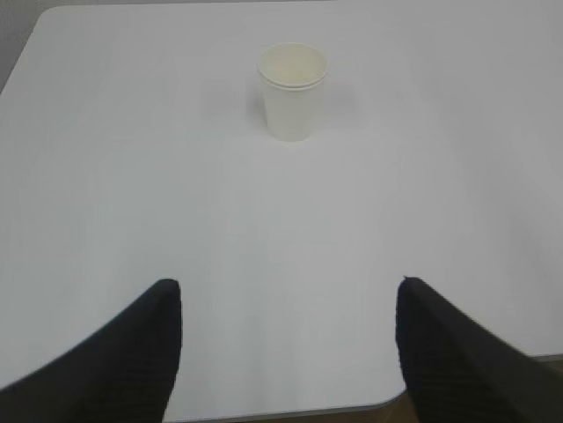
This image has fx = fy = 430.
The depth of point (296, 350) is 35.4 centimetres.
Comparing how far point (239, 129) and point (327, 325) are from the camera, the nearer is point (327, 325).
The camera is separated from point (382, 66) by 59.1 centimetres.
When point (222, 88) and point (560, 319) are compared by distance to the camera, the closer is point (560, 319).
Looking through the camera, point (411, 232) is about 42.6 centimetres away.
